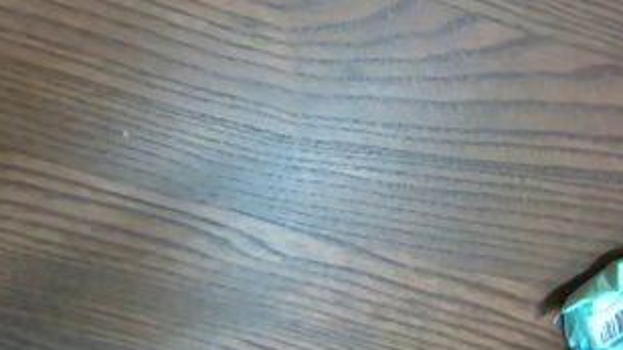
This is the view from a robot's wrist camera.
Input: Let me know the depth of the spot at x=1, y=124.
1. 1186 mm 2. 131 mm 3. 569 mm 4. 273 mm
Output: 4
Input: Going by depth from the camera, is the spot at x=168, y=292 the nearer one relative to the spot at x=583, y=282?
1. No 2. Yes
Output: 2
Input: What is the distance between the spot at x=583, y=282 and the spot at x=458, y=35, measured point to point?
1. 89 mm 2. 139 mm
Output: 2
Input: How far off is the spot at x=284, y=318 from whoever took this picture?
1. 307 mm 2. 136 mm 3. 461 mm 4. 204 mm
Output: 1
Input: What's the range from the camera to the spot at x=245, y=33?
1. 648 mm 2. 301 mm 3. 206 mm 4. 442 mm
Output: 2
